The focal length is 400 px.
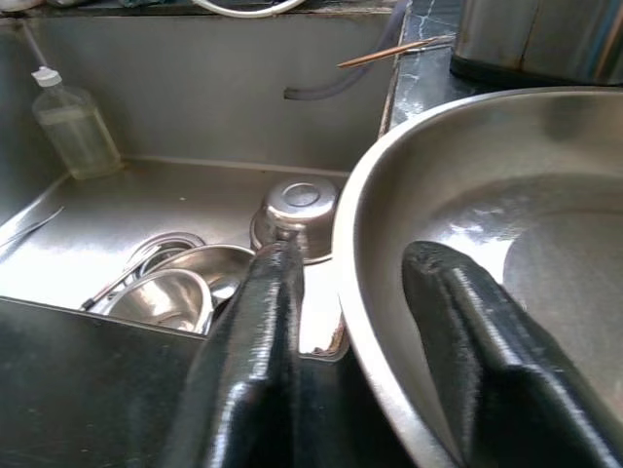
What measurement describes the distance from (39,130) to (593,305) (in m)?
0.70

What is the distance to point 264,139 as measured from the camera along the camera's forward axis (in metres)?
0.58

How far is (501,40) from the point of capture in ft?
0.78

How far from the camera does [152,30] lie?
509 millimetres

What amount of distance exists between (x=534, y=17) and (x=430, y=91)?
6.7 centimetres

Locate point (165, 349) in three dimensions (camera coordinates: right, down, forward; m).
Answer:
(-0.046, 0.039, 0.125)

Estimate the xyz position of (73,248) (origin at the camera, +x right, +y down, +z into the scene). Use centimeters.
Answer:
(-32.0, 2.5, 52.4)

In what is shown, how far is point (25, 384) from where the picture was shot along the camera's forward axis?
124 millimetres

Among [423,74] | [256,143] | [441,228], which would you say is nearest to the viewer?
[441,228]

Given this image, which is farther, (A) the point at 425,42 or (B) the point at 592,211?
(A) the point at 425,42

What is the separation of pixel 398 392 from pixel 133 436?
0.261 feet

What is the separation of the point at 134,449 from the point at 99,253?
469 mm

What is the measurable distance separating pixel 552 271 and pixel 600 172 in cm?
6.1

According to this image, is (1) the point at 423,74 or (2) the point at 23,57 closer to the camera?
(1) the point at 423,74

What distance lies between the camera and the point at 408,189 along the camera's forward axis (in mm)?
151

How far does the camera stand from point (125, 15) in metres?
0.50

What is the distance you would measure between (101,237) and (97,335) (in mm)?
459

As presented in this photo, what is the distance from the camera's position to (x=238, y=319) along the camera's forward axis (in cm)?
6.9

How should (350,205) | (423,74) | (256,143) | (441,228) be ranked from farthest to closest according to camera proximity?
(256,143) → (423,74) → (441,228) → (350,205)

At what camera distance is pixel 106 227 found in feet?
1.80

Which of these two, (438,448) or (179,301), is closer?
(438,448)

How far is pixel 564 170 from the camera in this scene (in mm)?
175

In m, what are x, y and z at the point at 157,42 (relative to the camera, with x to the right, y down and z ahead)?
(-0.204, -0.250, 0.518)
